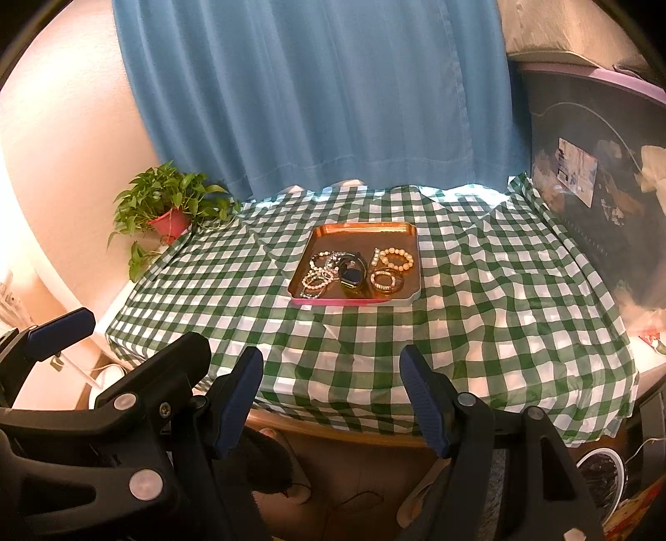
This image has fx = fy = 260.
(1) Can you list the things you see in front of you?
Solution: I see a tray holding bracelets and a watch, a checkered tablecloth, a potted plant, a blue curtain, a large clear bin and black gripper arms.
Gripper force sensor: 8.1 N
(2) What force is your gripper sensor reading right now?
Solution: My gripper force sensor reads 8.1 N.
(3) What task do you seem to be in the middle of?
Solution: Sorting or picking up jewelry
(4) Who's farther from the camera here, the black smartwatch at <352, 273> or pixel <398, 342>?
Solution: Probably the black smartwatch at <352, 273>.
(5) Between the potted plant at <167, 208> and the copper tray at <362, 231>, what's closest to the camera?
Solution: The nearer one is the copper tray.
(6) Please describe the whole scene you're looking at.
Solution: A table covered with a green and white checkered cloth stands in front of a blue curtain, with a shiny copper-colored tray of bracelets and a watch on it. A leafy plant in a reddish pot is at the left, and a large see-through bin with things inside is at the right. Black gripper arms with blue pads reach in from the bottom of the view.
